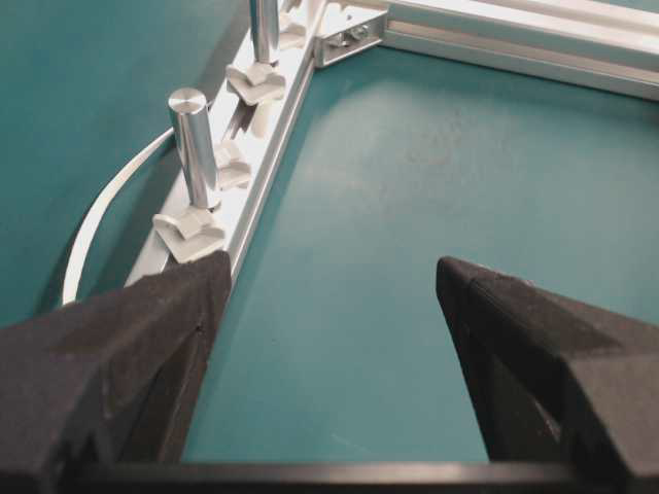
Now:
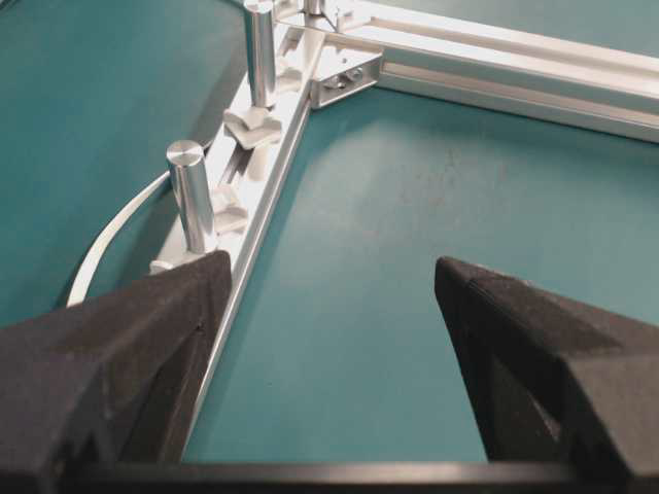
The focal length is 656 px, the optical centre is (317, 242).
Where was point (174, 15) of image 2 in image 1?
out of view
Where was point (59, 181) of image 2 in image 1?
[58, 140]
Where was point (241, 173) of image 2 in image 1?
[244, 129]
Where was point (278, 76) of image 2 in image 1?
[282, 32]
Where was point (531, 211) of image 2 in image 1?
[539, 171]
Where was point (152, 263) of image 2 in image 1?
[155, 217]
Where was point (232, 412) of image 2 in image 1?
[236, 369]
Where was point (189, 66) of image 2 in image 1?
[191, 25]
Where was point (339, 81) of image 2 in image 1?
[343, 40]
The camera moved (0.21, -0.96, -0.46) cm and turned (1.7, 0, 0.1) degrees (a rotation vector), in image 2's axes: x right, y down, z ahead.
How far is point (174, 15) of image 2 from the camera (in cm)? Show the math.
In image 1: out of view, so can't triangulate
Depth by eye ≈ 38.6 cm
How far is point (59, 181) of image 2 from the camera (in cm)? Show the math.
In image 1: (58, 140)
Lens distortion: small
Without the rotation = (58, 140) rotated by (-1.7, 0, -0.1) degrees = (59, 160)
Shift in y = 160 - 181 = -21 px
Pixels from centre = 160 - 242 = -82 px
Depth = (focal length * move down - pixels from centre * move ahead) / shift = (656 * (-0.96) - (-82) * (-0.46)) / (-21) = (-629.76 - 37.72) / (-21) = -667.48 / (-21) = 31.8 cm
